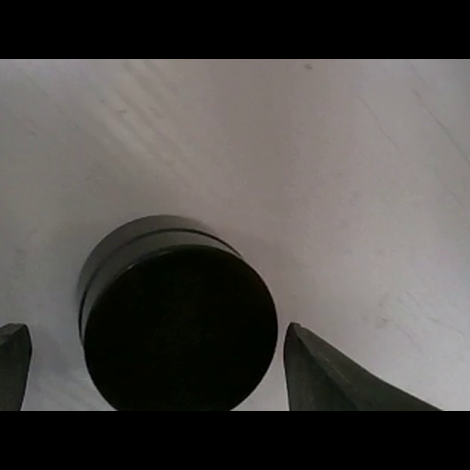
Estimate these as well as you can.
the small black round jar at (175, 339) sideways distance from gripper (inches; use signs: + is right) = +0.2
